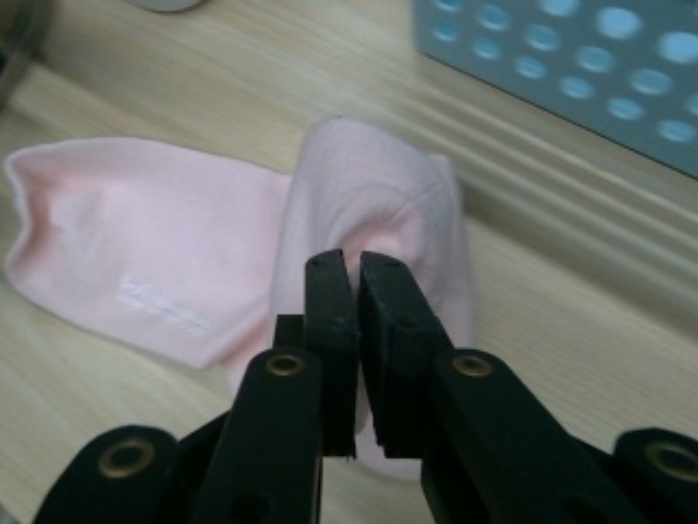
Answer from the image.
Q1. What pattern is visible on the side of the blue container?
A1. Rows of holes

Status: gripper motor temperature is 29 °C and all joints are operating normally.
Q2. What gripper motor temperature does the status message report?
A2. 29 °C

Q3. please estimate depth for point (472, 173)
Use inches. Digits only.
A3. 6.7

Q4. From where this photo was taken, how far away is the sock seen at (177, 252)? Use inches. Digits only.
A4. 7.1

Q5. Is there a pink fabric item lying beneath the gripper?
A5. Yes, there is.

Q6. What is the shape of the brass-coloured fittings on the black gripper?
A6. Circular, like rings

